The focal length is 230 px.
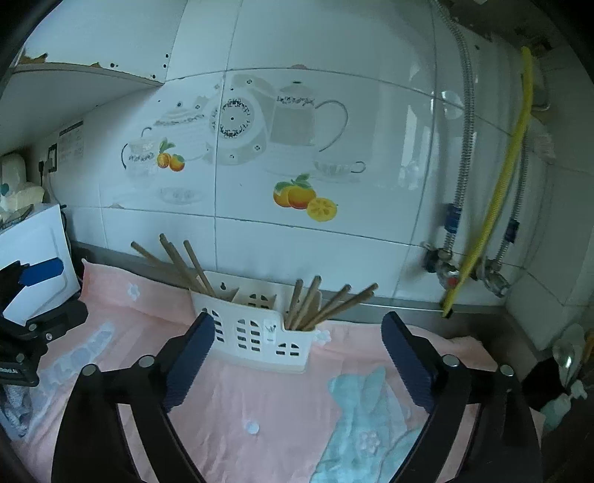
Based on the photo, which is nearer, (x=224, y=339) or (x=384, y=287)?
(x=224, y=339)

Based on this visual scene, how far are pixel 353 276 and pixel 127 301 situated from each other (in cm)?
50.5

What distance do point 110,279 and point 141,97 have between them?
0.407m

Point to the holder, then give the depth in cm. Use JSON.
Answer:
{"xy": [256, 331], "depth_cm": 31.7}

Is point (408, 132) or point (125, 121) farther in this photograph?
point (125, 121)

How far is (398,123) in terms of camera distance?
0.276m

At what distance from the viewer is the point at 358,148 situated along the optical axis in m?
0.301

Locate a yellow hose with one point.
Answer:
[501,178]

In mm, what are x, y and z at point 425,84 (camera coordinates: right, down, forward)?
(199, -260, 240)

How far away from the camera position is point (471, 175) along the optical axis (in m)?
0.284

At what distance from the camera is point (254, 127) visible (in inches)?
11.94

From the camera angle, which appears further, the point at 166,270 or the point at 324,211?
the point at 166,270

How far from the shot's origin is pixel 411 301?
392 millimetres

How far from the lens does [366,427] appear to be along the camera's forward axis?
0.862 ft

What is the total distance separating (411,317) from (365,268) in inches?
5.27

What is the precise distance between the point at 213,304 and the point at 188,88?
35.8 centimetres

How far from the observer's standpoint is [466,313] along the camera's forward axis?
0.367 metres

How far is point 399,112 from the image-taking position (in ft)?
0.879

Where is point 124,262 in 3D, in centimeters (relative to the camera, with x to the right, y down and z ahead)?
(-39.7, 2.3, 41.9)
